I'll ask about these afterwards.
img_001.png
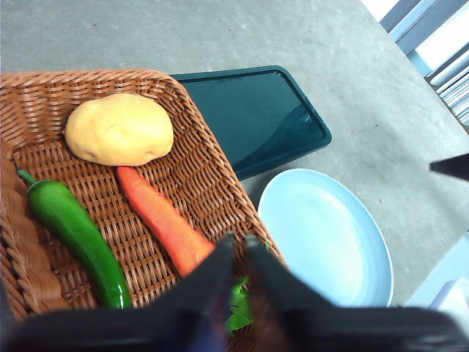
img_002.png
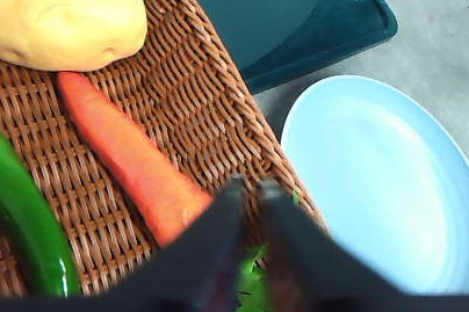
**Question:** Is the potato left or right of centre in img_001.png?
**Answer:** left

